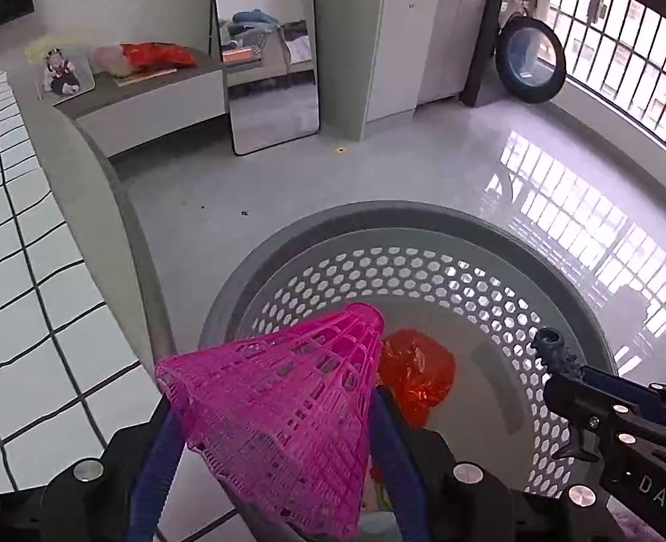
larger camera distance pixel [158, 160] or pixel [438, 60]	pixel [438, 60]
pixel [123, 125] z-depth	1.1 meters
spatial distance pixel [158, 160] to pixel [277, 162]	0.5 meters
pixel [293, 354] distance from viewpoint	0.1 meters
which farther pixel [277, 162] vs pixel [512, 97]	pixel [512, 97]
